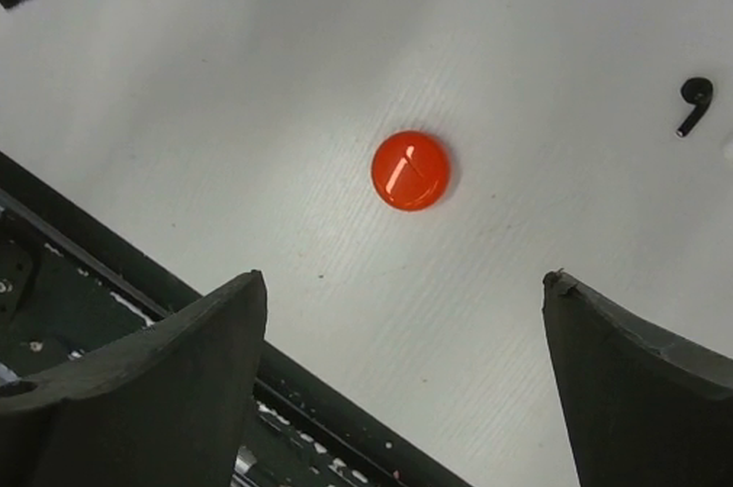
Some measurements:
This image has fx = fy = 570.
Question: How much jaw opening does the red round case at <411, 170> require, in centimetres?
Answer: 4.8 cm.

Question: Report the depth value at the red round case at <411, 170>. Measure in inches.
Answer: 13.4 in.

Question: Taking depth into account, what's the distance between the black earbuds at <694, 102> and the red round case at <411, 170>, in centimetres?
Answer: 16.2 cm.

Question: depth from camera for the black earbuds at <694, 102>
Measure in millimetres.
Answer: 309 mm.

